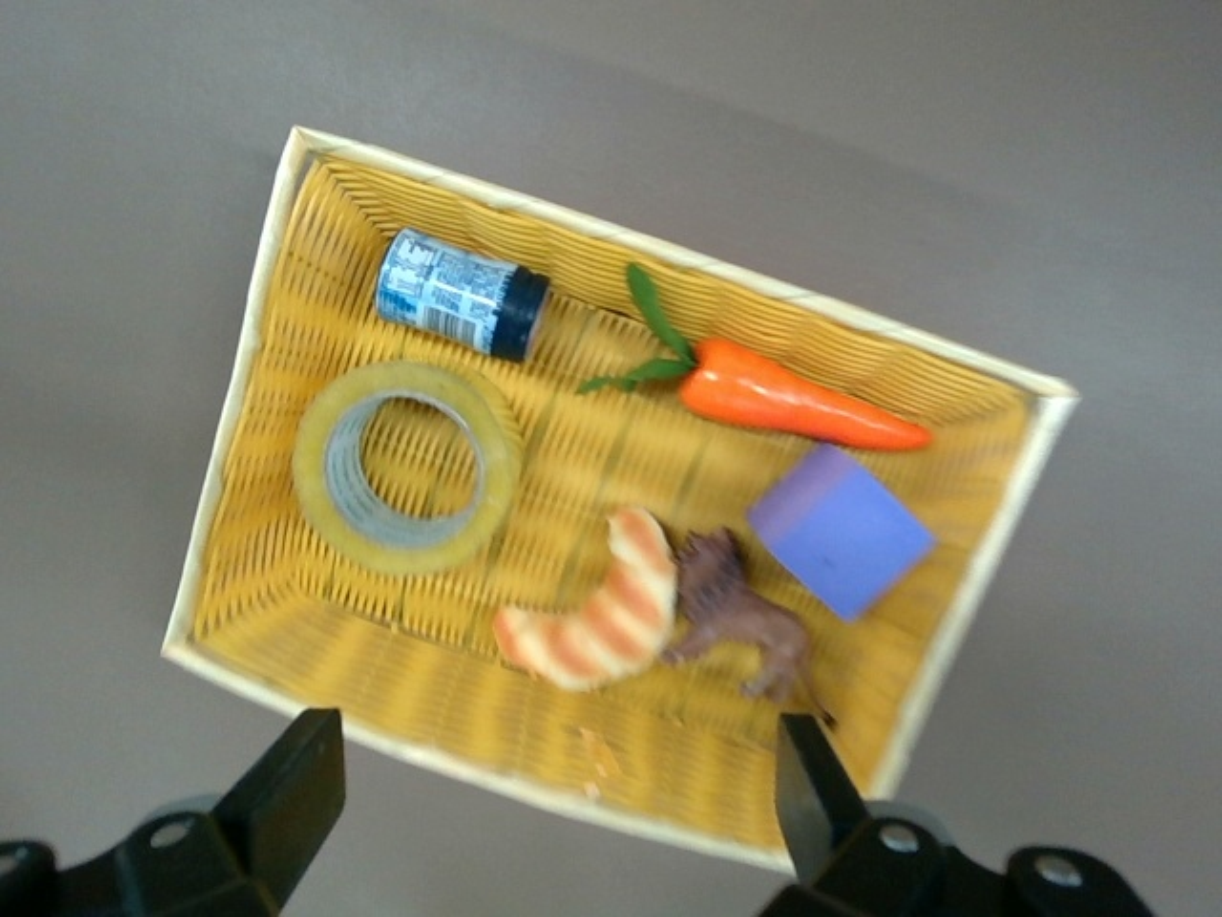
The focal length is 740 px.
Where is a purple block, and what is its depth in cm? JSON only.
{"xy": [837, 530], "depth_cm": 36.8}
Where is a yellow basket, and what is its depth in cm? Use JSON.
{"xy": [659, 755], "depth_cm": 42.9}
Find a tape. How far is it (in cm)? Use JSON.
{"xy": [354, 520], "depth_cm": 38.7}
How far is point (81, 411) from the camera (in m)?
0.425
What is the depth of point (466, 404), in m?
0.363
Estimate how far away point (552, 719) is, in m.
0.428
